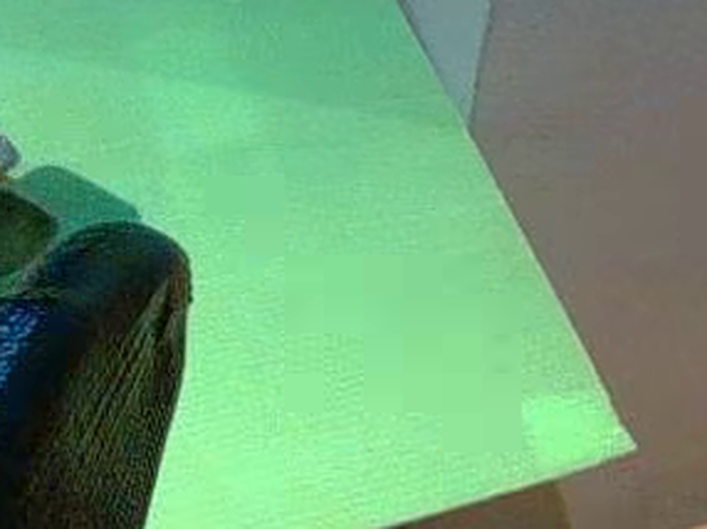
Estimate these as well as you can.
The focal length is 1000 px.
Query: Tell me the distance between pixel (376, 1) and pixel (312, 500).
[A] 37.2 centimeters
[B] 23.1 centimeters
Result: B
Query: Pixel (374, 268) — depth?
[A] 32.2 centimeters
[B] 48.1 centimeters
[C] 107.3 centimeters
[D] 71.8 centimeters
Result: A
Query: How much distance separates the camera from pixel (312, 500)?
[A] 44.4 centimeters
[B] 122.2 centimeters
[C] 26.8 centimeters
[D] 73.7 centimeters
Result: C
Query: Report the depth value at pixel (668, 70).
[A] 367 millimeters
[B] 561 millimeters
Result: A
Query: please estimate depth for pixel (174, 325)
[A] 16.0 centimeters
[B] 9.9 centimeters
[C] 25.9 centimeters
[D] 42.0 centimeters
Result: B
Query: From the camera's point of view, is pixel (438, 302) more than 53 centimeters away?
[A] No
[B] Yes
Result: A
